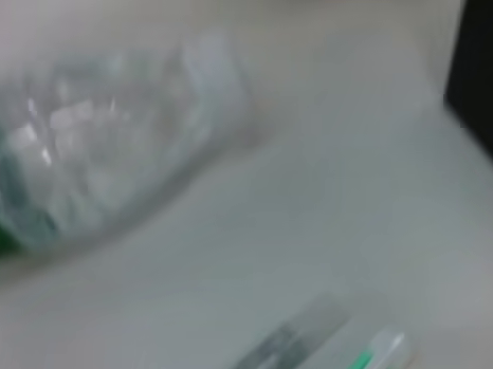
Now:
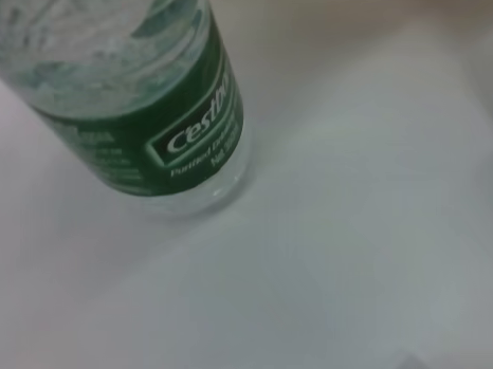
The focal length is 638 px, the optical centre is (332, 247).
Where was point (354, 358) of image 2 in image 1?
[274, 290]
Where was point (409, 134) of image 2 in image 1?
[350, 86]
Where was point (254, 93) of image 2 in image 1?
[209, 39]
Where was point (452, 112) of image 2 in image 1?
[392, 67]
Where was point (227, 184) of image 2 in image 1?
[171, 122]
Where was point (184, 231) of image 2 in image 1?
[133, 164]
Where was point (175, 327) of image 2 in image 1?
[116, 250]
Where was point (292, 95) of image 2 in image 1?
[244, 43]
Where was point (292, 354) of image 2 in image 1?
[218, 282]
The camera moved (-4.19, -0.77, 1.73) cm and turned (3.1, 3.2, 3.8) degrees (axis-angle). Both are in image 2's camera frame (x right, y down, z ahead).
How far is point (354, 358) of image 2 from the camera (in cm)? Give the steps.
In image 1: (274, 290)
Lens distortion: small
Without the rotation = (274, 290) rotated by (-3.1, -3.2, -3.8) degrees = (242, 330)
Parallax in x = 242 − 354 = -112 px
Pixels from centre = 242 − 332 = -90 px
Depth = (focal length × move right − pixels from centre × move ahead) / parallax = (638 × (-4.19) − (-90) × 1.73) / (-112) = (-2673.22 − (-155.7)) / (-112) = -2517.52 / (-112) = 22.5 cm
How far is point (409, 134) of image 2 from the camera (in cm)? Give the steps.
In image 1: (350, 86)
Lens distortion: small
Without the rotation = (350, 86) rotated by (-3.1, -3.2, -3.8) degrees = (305, 123)
Parallax in x = 305 − 409 = -104 px
Pixels from centre = 305 − 332 = -27 px
Depth = (focal length × move right − pixels from centre × move ahead) / parallax = (638 × (-4.19) − (-27) × 1.73) / (-104) = (-2673.22 − (-46.71)) / (-104) = -2626.51 / (-104) = 25.3 cm
